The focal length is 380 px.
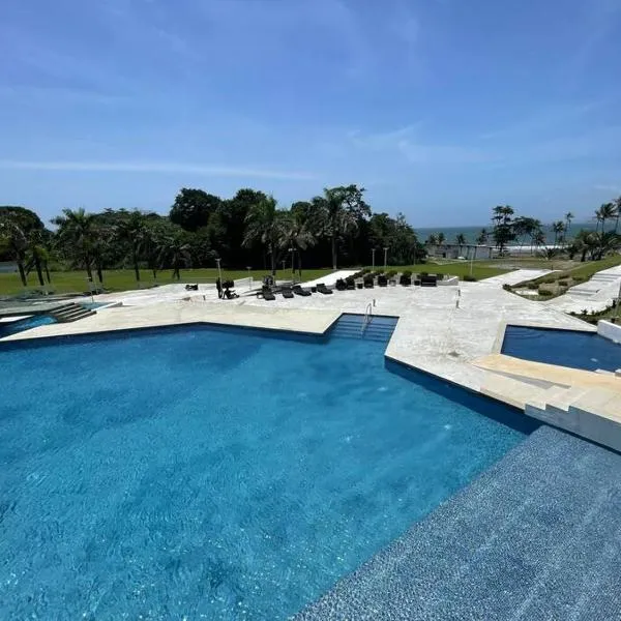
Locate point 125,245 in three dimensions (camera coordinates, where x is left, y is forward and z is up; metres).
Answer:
(14.74, 29.95, 5.16)

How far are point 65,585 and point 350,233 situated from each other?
37.8 m

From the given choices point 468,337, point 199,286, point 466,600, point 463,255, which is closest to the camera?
point 466,600

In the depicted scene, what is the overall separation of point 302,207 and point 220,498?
36.1 metres

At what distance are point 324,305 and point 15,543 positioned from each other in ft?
52.2

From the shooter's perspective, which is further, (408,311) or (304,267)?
(304,267)

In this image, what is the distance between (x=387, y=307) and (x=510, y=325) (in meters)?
5.81

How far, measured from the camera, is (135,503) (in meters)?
7.33

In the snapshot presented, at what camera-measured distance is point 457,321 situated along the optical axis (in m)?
16.7

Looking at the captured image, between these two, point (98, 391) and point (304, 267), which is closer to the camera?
point (98, 391)

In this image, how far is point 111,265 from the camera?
41594 millimetres

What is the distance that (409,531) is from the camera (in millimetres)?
6105

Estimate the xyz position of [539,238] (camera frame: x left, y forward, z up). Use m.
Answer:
(-43.39, 71.06, 13.61)

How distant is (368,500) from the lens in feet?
23.5

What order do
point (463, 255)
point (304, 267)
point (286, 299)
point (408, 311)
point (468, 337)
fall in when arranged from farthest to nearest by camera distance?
point (463, 255)
point (304, 267)
point (286, 299)
point (408, 311)
point (468, 337)

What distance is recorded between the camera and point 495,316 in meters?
17.4

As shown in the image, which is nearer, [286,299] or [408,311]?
[408,311]

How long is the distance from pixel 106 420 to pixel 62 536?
13.5 feet

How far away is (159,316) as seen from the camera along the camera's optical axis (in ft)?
62.1

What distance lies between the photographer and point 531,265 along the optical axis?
3878cm

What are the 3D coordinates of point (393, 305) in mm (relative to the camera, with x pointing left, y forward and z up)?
(-4466, 20125, 250)

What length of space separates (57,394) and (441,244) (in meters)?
74.3

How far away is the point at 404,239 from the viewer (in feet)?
161
